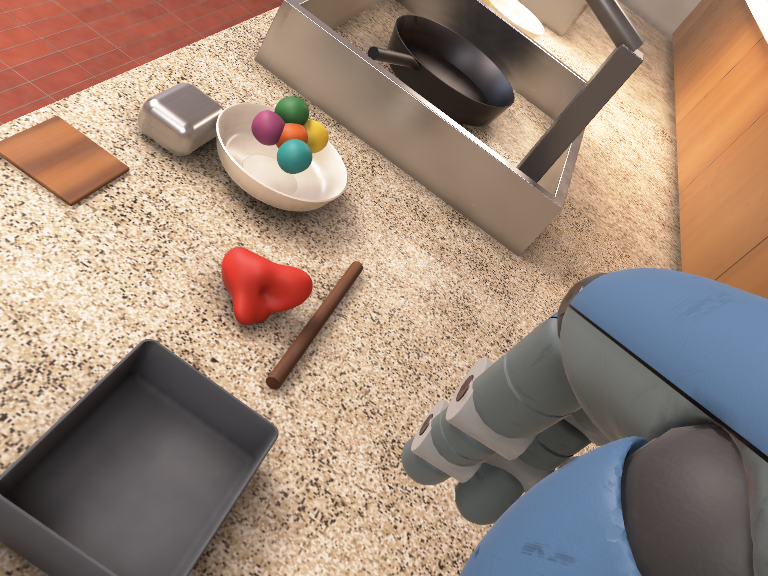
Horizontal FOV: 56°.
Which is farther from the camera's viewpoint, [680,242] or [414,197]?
[680,242]

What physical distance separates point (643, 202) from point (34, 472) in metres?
1.407

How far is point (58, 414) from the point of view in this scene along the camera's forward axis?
22.72 inches

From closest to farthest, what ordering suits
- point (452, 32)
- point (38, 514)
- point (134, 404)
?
point (38, 514) < point (134, 404) < point (452, 32)

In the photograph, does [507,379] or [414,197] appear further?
[414,197]

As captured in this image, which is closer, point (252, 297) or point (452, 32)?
point (252, 297)

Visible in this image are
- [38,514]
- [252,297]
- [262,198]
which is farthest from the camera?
[262,198]

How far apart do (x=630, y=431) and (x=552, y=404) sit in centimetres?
7.7

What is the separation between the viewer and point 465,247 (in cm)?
107.8

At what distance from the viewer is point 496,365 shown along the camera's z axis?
0.234m

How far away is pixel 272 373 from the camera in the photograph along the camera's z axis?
2.311 feet

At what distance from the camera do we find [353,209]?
0.989 metres

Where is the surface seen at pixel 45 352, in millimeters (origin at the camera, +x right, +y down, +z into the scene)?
(-287, 55, 607)

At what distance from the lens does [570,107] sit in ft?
3.639

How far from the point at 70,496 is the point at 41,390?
0.317 feet

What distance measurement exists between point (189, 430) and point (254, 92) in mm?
596

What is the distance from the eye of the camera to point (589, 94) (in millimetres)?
1090

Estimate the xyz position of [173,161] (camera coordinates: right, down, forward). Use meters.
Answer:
(-0.252, -0.151, 0.857)

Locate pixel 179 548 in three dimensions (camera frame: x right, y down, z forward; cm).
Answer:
(-15.8, 20.2, 55.4)

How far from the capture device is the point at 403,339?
862mm

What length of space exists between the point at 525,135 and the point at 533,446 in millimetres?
1295

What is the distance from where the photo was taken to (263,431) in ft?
2.023

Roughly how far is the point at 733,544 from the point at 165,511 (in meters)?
0.538
